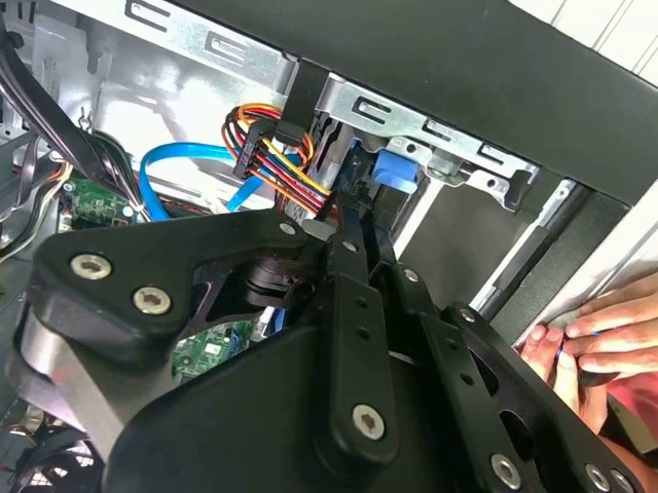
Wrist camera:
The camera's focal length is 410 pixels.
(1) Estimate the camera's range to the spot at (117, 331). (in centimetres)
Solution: 6.3 centimetres
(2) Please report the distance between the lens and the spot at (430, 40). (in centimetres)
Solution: 11.5 centimetres
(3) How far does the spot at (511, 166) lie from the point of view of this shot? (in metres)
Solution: 0.141 metres
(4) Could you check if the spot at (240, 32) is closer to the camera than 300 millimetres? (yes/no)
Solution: yes
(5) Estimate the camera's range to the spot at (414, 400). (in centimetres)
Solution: 8.1 centimetres
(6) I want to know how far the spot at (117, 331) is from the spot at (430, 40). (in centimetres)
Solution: 10.8 centimetres
